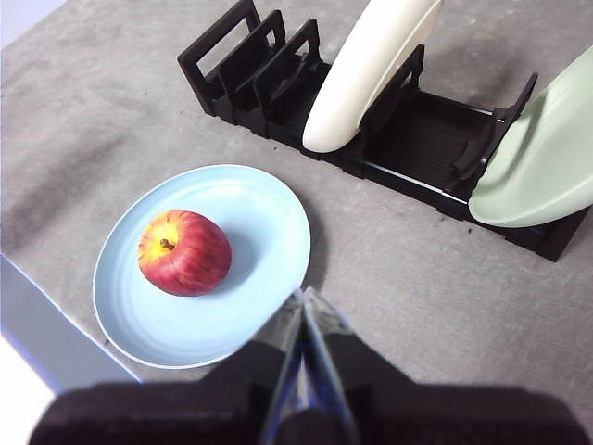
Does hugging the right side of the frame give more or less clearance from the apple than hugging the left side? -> more
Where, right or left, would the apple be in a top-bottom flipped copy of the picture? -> left
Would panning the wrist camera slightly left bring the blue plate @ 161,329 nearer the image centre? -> yes
